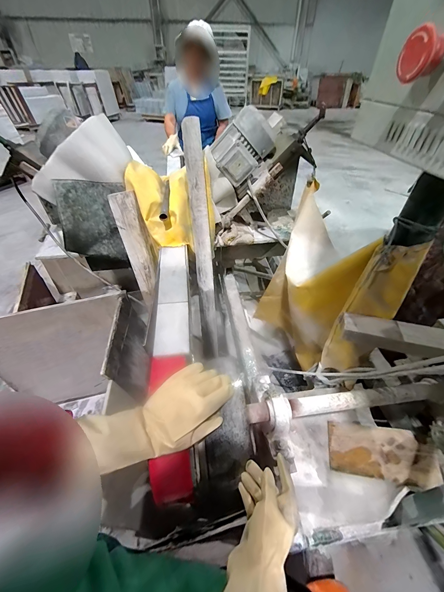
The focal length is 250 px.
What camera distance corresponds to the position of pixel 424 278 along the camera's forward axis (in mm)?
857

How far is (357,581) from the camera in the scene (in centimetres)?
84.3

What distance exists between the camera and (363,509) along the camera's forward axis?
2.018 feet

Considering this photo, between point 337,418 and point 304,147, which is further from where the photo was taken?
point 304,147

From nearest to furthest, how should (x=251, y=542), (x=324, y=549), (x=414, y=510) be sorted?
(x=251, y=542) → (x=414, y=510) → (x=324, y=549)

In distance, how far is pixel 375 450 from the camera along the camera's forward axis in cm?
66.9

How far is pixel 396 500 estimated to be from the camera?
0.604 metres

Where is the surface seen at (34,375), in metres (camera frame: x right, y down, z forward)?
(-0.748, 0.316, 1.002)

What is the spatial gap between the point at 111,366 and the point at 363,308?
2.301ft

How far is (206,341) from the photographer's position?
0.969m

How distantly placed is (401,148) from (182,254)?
58.4 cm

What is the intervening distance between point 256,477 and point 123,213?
2.544 ft

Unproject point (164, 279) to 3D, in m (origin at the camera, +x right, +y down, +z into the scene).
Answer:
(-0.160, -0.047, 0.699)

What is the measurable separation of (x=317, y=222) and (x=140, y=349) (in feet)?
2.508

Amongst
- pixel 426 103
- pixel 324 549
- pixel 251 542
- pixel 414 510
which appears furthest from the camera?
pixel 324 549

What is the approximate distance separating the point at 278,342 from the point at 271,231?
0.717m

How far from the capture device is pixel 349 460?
0.676 metres

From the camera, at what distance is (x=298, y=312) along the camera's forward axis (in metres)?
0.865

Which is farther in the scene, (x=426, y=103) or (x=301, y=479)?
(x=301, y=479)

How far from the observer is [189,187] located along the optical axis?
83.2 cm

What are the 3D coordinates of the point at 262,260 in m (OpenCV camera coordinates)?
(0.310, -0.271, 1.933)

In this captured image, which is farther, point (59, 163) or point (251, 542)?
point (59, 163)

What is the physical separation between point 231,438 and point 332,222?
2.558m
